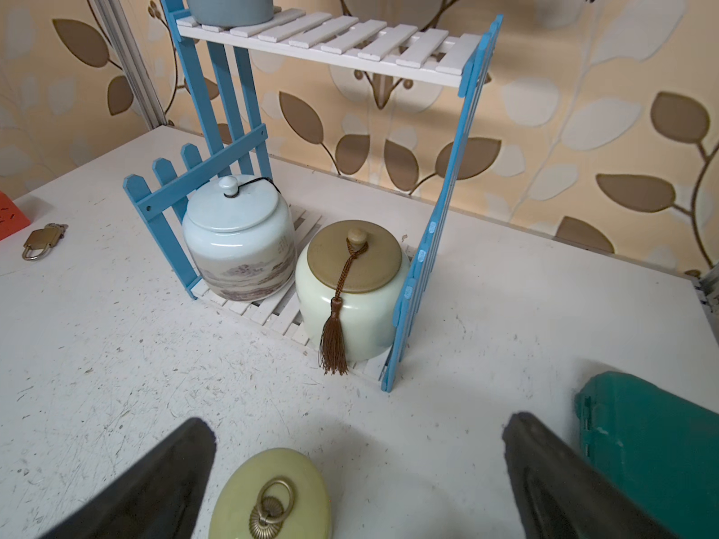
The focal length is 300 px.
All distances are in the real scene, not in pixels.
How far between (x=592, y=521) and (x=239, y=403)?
335 millimetres

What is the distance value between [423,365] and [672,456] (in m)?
0.222

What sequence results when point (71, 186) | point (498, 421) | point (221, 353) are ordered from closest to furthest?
1. point (498, 421)
2. point (221, 353)
3. point (71, 186)

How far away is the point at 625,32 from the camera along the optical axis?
36.6 cm

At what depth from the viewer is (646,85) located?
389 millimetres

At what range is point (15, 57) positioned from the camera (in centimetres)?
53.2

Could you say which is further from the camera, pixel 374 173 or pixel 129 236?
pixel 374 173

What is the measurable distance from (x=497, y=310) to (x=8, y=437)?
1.871 feet

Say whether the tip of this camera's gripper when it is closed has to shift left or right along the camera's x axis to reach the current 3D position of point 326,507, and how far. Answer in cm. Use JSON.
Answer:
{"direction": "left", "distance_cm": 2.2}

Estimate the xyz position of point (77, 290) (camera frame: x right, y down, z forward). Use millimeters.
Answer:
(-397, 27, 417)

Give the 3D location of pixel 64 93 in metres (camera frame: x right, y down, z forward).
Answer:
(-0.617, -0.343, 0.610)

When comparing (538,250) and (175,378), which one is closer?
(175,378)

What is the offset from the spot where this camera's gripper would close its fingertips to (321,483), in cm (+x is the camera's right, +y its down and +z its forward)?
(-2.6, 9.5, 12.3)

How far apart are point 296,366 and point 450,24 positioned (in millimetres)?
478

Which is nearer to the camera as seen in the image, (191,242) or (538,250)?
(191,242)

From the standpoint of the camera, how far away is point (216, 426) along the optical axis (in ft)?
1.038

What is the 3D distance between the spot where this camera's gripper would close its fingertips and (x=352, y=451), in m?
0.246

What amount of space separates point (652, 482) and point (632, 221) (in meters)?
0.386

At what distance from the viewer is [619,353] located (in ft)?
1.297

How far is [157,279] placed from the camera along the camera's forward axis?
436mm

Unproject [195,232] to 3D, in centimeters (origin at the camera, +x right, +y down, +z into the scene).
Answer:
(-17.3, -3.6, 31.4)

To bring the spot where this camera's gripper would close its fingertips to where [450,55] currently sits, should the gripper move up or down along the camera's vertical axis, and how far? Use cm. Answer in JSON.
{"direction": "up", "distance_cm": 20.5}

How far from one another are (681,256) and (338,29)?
2.002 feet

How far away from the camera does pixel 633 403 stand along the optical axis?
0.299m

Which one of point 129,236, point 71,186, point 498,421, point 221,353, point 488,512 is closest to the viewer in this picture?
point 488,512

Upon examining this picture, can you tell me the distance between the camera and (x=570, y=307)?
439 millimetres

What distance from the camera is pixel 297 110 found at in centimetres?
58.3
